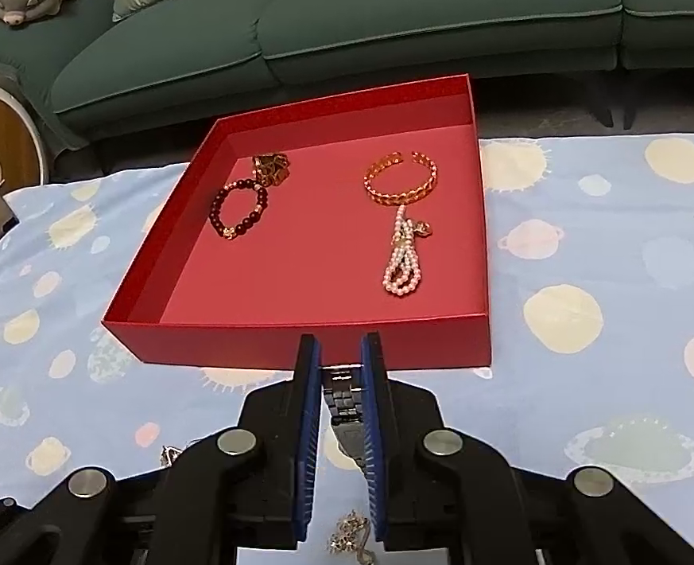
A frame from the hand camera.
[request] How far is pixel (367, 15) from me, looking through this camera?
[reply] approximately 79 centimeters
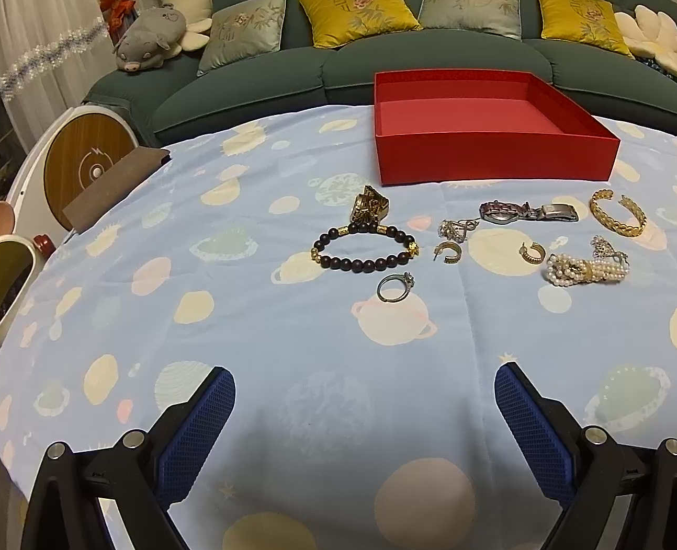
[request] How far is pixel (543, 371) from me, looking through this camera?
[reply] approximately 14 centimeters
